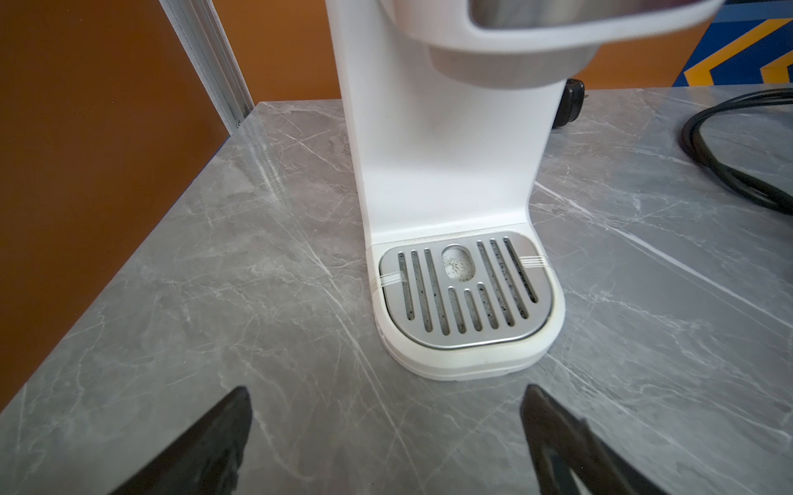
Query: left/right distance from the fingertips to the white coffee machine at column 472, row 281
Measure in inches.
Result: 2.0in right
Query: how far ahead along the gripper direction is the white coffee machine
Measure in inches.
Result: 3.1in
